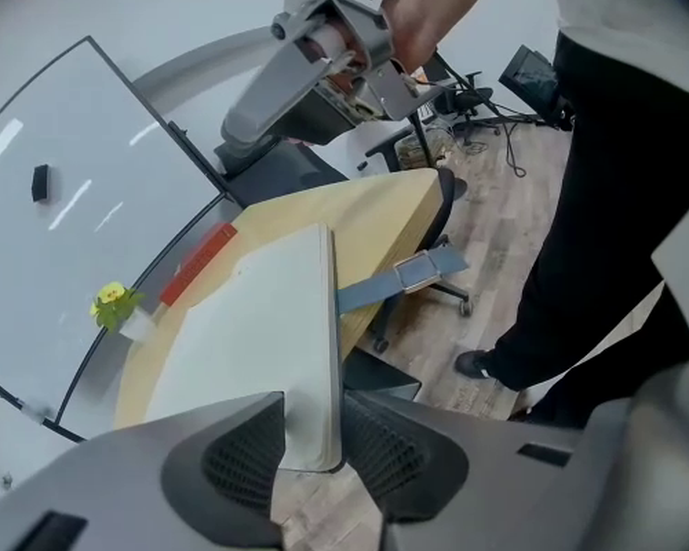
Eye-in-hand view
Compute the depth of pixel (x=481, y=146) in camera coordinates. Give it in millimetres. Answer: Approx. 1656 millimetres.
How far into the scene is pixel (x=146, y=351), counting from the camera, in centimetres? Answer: Approx. 30.8 centimetres.
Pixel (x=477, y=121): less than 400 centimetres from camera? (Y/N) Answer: Y.
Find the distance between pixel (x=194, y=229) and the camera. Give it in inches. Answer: Approx. 32.4 inches.
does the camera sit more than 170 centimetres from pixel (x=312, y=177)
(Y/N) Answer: N.
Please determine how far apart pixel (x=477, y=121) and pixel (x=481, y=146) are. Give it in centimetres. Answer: Approx. 51.8 centimetres.
